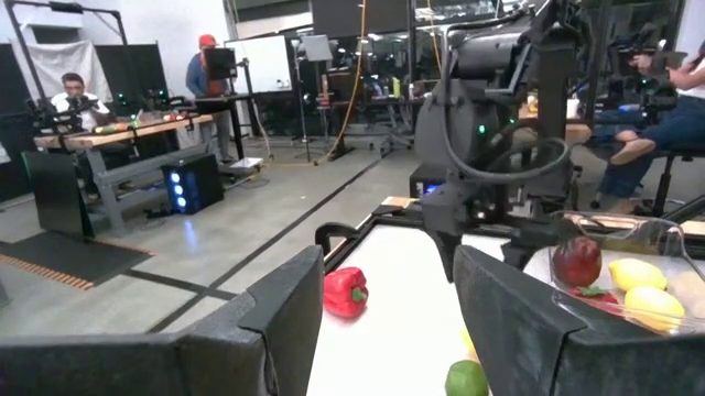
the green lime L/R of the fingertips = Right
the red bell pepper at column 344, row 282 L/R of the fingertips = Left
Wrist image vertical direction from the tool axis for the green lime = Down
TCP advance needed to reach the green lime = 19.0 cm
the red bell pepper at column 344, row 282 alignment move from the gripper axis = Left: 2.9 cm, down: 23.7 cm
